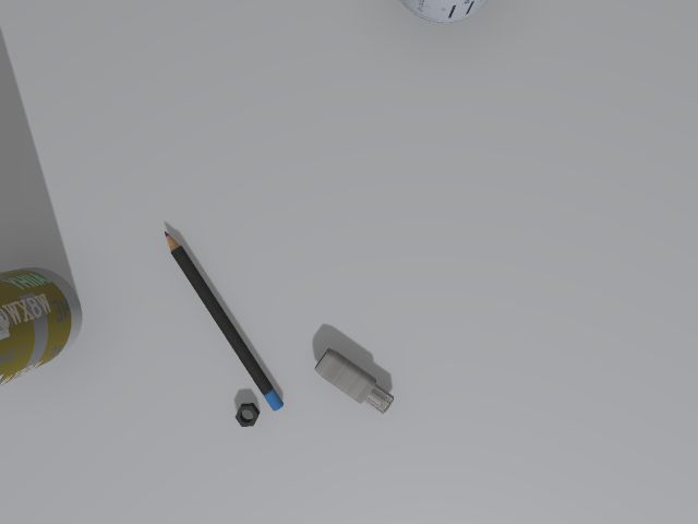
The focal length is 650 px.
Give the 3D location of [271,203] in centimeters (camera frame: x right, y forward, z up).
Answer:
(-4.8, 40.0, 3.6)

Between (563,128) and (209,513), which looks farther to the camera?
(209,513)

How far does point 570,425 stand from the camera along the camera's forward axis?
40.7 centimetres

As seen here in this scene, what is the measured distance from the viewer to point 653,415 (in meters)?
0.404

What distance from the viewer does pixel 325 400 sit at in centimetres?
41.1

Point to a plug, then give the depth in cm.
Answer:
(352, 381), 39.6 cm

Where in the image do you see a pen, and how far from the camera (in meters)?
(225, 323), 0.401 meters

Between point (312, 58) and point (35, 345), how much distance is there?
22.6 centimetres

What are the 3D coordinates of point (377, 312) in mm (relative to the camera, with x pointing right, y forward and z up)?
(18, 404, -31)

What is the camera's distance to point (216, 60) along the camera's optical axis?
39.3 centimetres

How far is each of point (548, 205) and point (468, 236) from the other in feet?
0.167

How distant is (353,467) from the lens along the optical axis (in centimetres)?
41.4

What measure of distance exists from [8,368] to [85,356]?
0.266ft

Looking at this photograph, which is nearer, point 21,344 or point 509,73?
point 21,344

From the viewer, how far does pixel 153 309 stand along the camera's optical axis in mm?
409

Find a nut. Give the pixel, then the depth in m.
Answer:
(243,419), 0.411 m

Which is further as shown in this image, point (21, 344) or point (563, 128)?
point (563, 128)

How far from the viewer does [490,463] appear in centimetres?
41.1

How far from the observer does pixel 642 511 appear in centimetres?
41.0

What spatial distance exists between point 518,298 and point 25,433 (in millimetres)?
324
